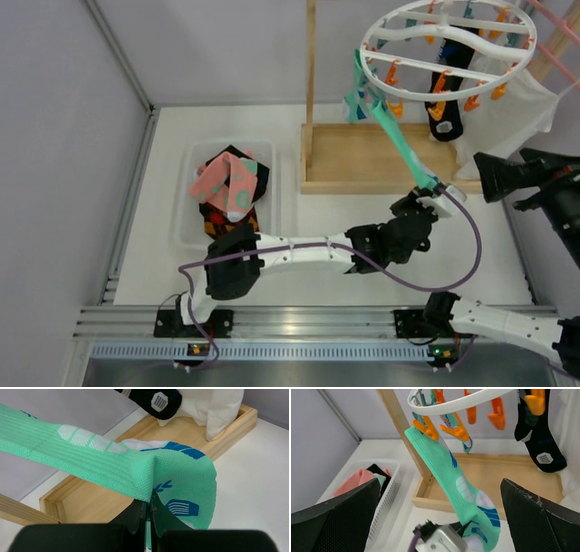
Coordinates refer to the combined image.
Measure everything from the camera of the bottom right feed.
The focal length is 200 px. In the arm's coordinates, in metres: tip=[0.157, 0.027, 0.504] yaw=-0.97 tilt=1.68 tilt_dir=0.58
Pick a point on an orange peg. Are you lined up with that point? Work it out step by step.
Orange peg: at (426, 428)
Going straight down, the gripper lands at: (466, 546)
Gap right in the picture ≈ -0.049 m
Gap up in the picture ≈ 0.195 m
Picture right, in the arm's axes = (cos(yaw), sin(yaw)) = (cos(-0.97), sin(-0.97)) = (0.565, -0.825)
Picture up, in the arm's axes = (-sin(yaw), cos(yaw)) = (0.825, 0.565)
Move = gap right * picture right + gap up * picture up = -0.049 * (0.565, -0.825) + 0.195 * (0.825, 0.565) = (0.133, 0.151) m
Target = tip + move = (0.157, 0.027) + (0.133, 0.151) = (0.290, 0.178) m
Distance to move = sqrt(0.133^2 + 0.151^2) = 0.201 m
Lined up (within 0.02 m)? 0.201 >= 0.02, so no
